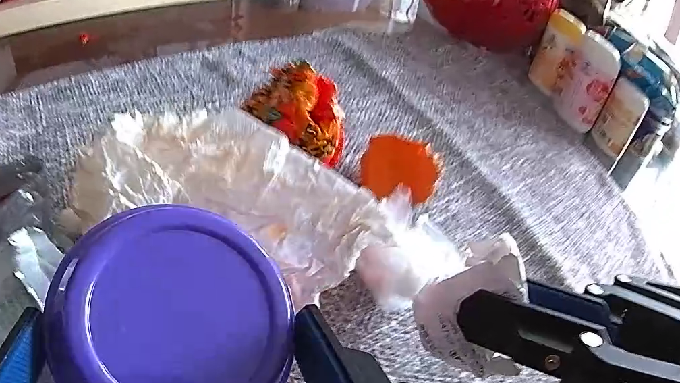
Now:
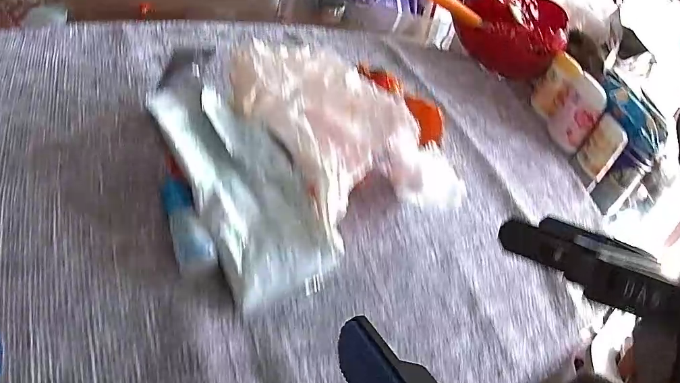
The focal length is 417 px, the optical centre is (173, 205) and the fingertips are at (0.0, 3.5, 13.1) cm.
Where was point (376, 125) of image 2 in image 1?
[322, 240]
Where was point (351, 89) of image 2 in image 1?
[274, 176]
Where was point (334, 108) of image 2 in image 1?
[250, 223]
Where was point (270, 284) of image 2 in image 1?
out of view
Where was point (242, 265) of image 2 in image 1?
out of view
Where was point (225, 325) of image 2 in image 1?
out of view
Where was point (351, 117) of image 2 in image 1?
[279, 239]
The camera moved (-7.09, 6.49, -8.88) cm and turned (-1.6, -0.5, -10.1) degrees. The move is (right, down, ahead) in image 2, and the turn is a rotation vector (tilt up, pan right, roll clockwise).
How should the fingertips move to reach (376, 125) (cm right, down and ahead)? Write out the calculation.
Match in image 1: (322, 240)
Lens distortion: too large to triangulate
Depth by eye ≈ 22.3 cm
Right of the camera ≈ 12.1 cm
Down from the camera ≈ -4.7 cm
From the fingertips = (right, down, depth) − fingertips = (12.1, -4.7, 22.3) − (0.0, 3.5, 13.1) = (12.1, -8.2, 9.2) cm
Is that point where the fingertips would close? no
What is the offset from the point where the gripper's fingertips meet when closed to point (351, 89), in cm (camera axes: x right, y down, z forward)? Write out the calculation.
Match in image 1: (274, 176)
Lens distortion: too large to triangulate
Depth by eye ≈ 23.0 cm
Right of the camera ≈ 10.9 cm
Down from the camera ≈ -7.0 cm
From the fingertips = (right, down, depth) − fingertips = (10.9, -7.0, 23.0) − (0.0, 3.5, 13.1) = (10.9, -10.5, 9.9) cm
Is that point where the fingertips would close? no
